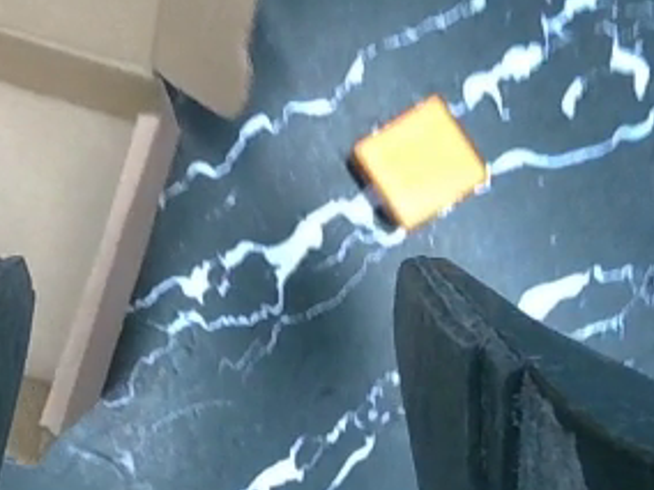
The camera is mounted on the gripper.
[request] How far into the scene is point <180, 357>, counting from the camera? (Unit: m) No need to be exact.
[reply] Close to 0.29 meters.
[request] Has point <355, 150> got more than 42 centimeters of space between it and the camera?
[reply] no
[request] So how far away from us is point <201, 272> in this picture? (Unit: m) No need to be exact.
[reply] The camera is 0.29 meters from point <201, 272>.
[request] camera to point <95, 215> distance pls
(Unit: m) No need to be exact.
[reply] The camera is 0.29 meters from point <95, 215>.
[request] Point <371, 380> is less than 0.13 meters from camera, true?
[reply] no
